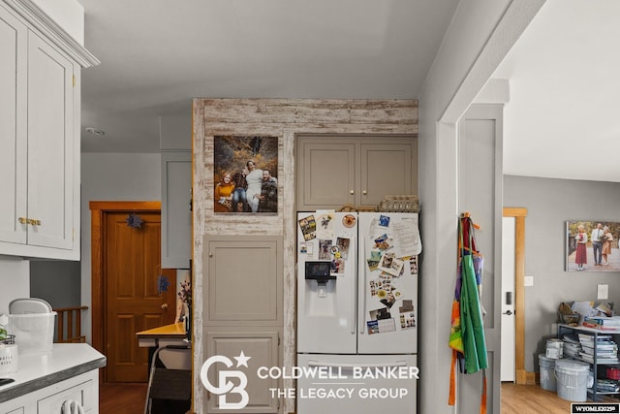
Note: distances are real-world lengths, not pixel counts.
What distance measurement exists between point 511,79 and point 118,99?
2955 millimetres

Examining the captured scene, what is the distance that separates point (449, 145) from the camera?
392 centimetres

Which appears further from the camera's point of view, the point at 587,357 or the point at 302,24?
the point at 587,357

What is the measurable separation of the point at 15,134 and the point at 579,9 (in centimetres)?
248

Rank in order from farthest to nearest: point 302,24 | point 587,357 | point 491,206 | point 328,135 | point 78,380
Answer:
point 587,357 > point 328,135 > point 491,206 > point 302,24 > point 78,380

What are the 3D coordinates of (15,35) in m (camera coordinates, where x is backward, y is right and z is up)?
(-2.47, -1.17, 0.68)

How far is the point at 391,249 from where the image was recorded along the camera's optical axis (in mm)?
4535

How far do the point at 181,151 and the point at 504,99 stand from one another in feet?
9.21

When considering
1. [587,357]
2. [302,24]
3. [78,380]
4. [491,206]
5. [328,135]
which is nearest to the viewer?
[78,380]

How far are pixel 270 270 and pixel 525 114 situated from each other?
231cm

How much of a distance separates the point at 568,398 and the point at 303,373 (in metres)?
3.67

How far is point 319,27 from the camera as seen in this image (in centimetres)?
336

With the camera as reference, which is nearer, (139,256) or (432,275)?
(432,275)

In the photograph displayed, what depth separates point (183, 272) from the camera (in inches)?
266

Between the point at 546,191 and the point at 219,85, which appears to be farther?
the point at 546,191

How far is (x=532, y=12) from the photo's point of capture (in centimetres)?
222

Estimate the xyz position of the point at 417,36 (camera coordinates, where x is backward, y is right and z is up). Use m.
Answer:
(-3.48, 0.60, 0.95)

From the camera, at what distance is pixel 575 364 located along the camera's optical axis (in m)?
6.80

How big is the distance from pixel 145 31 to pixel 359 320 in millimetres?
2435

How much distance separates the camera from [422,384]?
4.54 meters

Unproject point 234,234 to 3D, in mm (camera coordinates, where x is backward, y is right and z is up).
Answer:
(-4844, -584, -211)

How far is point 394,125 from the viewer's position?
4.88m

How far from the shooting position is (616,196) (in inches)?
301
